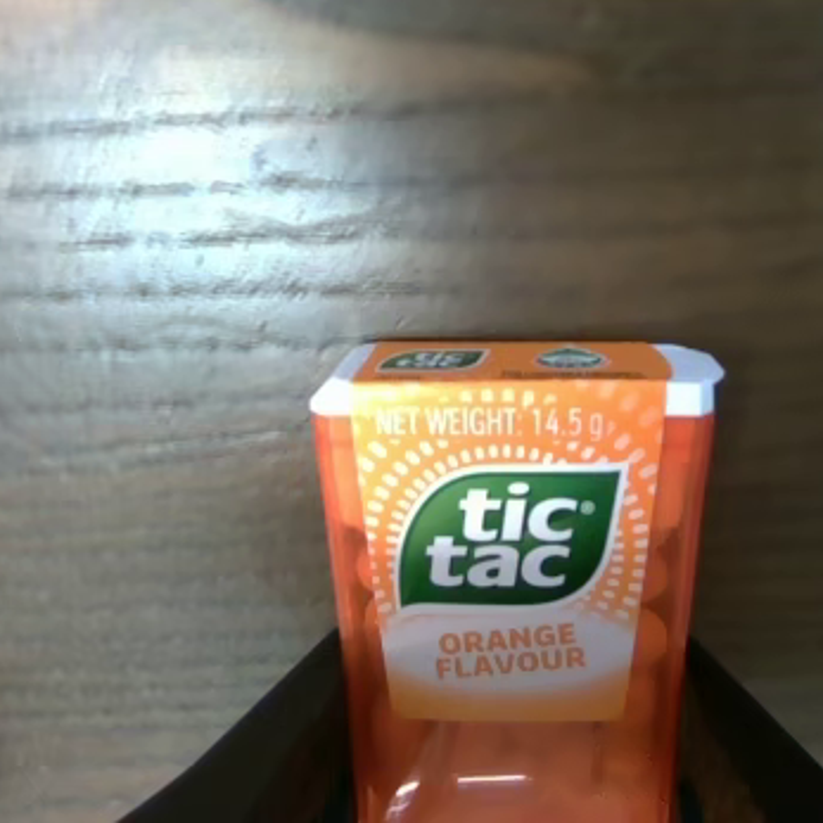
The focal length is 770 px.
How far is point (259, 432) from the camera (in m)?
0.089
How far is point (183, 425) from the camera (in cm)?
8.9
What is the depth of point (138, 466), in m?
0.090
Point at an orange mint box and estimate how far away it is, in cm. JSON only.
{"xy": [518, 451], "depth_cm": 7.1}
